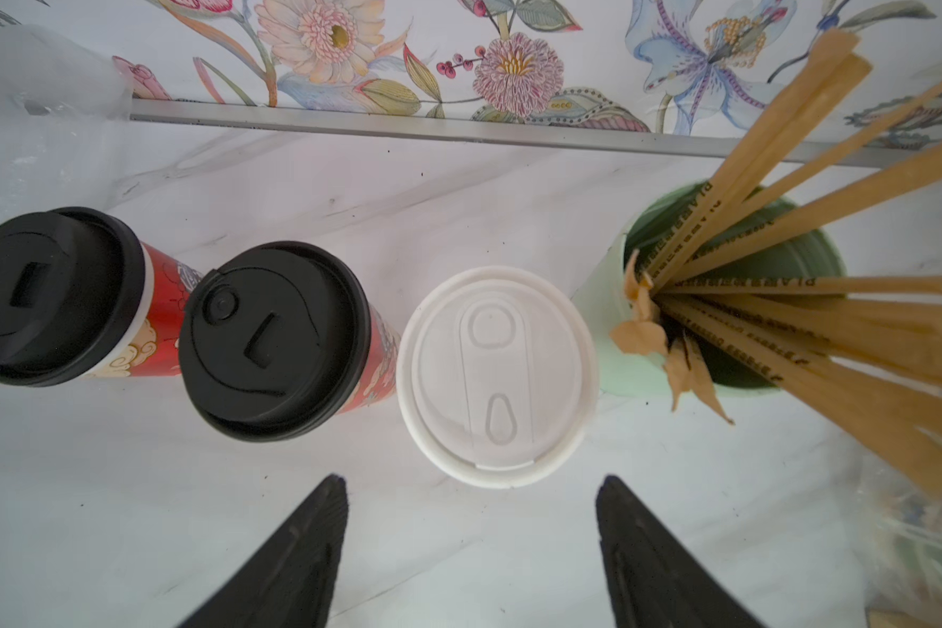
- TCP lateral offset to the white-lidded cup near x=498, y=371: 11 mm to the right
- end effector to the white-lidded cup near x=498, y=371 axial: 54 mm
